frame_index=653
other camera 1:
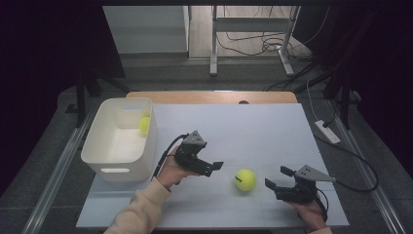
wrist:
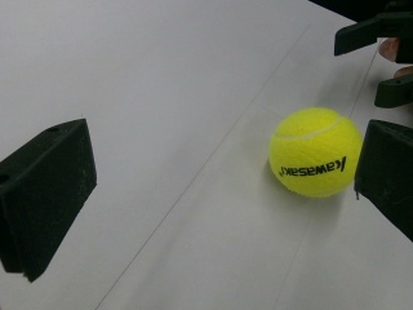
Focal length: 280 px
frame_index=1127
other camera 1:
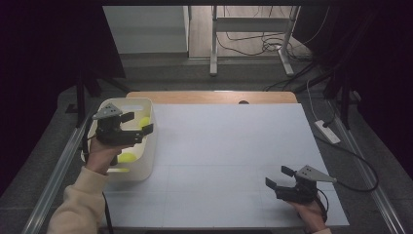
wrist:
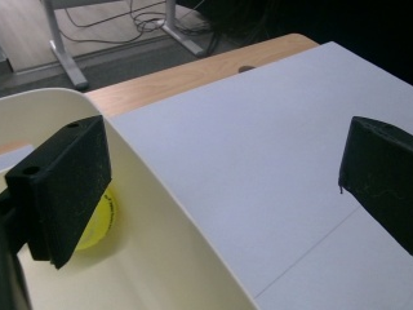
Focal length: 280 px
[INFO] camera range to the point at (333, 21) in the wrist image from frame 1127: 1.306m
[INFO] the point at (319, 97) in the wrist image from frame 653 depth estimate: 0.302m
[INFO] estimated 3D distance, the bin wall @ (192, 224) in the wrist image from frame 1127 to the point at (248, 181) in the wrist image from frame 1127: 0.213m
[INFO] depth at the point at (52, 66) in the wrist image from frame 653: 0.254m
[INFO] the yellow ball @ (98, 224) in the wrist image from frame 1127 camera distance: 0.255m
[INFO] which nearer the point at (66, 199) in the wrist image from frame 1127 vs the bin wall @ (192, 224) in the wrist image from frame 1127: The point at (66, 199) in the wrist image from frame 1127
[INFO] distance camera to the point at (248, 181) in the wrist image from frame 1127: 0.351m
